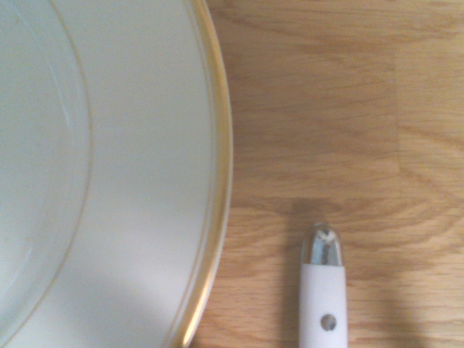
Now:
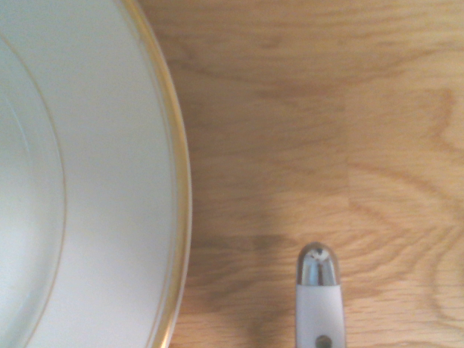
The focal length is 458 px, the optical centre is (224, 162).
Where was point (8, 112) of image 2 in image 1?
[31, 49]
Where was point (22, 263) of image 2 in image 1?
[41, 215]
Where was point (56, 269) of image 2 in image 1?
[79, 222]
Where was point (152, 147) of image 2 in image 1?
[192, 94]
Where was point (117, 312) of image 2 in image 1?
[145, 271]
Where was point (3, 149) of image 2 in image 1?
[24, 90]
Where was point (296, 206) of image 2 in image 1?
[339, 170]
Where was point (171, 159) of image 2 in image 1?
[212, 107]
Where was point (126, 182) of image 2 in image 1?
[160, 131]
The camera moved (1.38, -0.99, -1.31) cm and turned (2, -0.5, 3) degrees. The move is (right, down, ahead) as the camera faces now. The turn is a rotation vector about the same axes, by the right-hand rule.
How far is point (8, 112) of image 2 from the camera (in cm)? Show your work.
Match in image 1: (31, 49)
Lens distortion: small
Without the rotation = (31, 49) rotated by (-2, 0.5, -3) degrees = (32, 76)
Shift in y = 76 − 112 = -36 px
Pixels from centre = 76 − 162 = -86 px
Depth = (focal length × move down − pixels from centre × move ahead) / shift = (458 × (-0.99) − (-86) × (-1.31)) / (-36) = (-453.42 − 112.66) / (-36) = -566.08 / (-36) = 15.7 cm
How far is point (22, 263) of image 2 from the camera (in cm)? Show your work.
Match in image 1: (41, 215)
Lens distortion: small
Without the rotation = (41, 215) rotated by (-2, 0.5, -3) degrees = (48, 240)
Shift in x = 48 − 22 = 26 px
Pixels from centre = 48 − 224 = -176 px
Depth = (focal length × move right − pixels from centre × move ahead) / shift = (458 × 1.38 − (-176) × (-1.31)) / 26 = (632.04 − 230.56) / 26 = 401.48 / 26 = 15.4 cm
